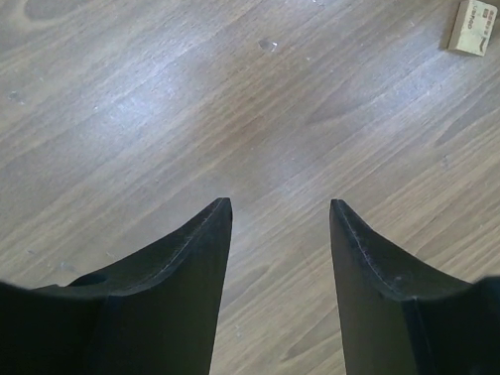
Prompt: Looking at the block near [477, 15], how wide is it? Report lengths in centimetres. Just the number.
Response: 2.5

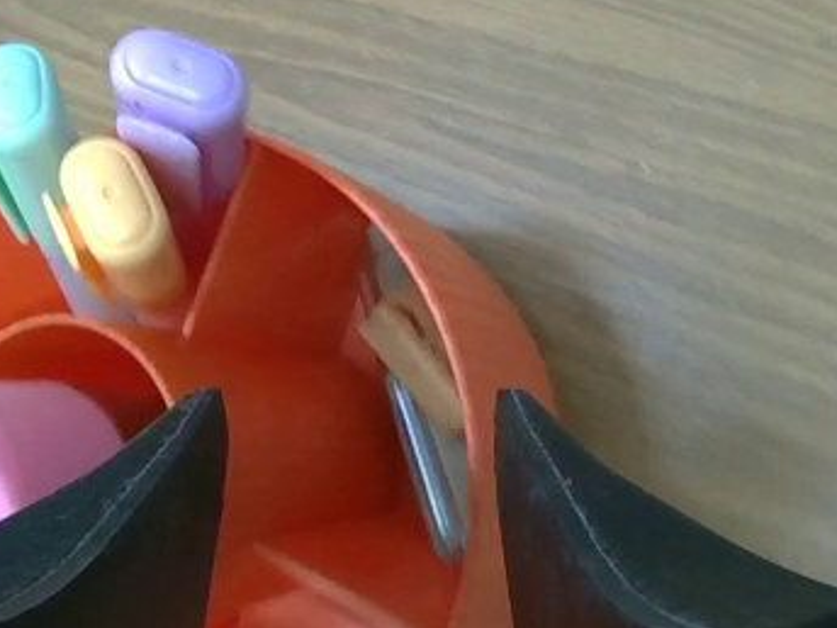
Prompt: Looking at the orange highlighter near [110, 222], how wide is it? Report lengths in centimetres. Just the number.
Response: 1.8

